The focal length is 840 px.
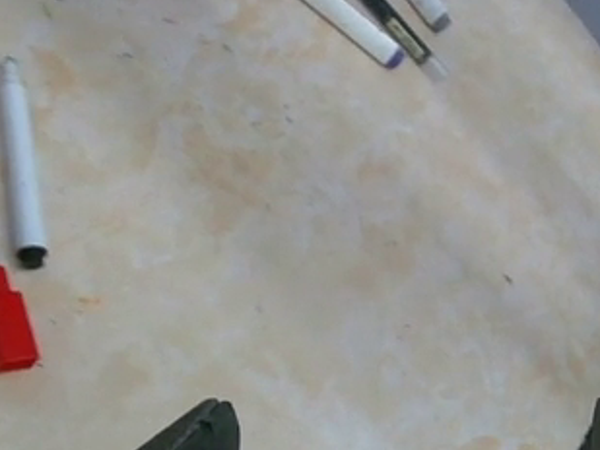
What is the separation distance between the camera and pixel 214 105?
0.38 m

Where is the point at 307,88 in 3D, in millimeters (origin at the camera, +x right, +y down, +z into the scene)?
(5, -66, 422)

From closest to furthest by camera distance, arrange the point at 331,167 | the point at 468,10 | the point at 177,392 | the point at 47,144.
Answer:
1. the point at 177,392
2. the point at 47,144
3. the point at 331,167
4. the point at 468,10

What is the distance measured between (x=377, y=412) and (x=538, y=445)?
97mm

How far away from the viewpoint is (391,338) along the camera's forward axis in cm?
37.1

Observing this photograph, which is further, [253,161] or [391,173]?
[391,173]

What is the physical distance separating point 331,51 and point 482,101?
111 millimetres

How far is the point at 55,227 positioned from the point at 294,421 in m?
0.11

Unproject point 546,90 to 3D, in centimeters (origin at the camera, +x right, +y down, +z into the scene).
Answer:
(16.6, -9.0, 55.8)

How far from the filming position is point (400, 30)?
48.2 cm

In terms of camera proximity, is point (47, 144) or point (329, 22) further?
point (329, 22)

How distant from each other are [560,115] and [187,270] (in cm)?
32.2

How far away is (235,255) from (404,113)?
0.15 meters

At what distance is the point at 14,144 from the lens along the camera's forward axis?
311mm

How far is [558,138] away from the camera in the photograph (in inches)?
21.13

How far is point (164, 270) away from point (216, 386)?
0.160 ft

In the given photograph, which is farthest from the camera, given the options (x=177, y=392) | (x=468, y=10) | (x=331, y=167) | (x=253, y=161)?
(x=468, y=10)

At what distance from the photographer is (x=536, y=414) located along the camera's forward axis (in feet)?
1.30

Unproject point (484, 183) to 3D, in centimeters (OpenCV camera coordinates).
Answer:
(10.4, -2.3, 46.8)

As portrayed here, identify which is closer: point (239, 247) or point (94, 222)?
point (94, 222)

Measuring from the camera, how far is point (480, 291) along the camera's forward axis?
0.42 meters

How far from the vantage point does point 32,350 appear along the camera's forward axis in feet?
0.89

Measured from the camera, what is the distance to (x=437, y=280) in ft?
1.33
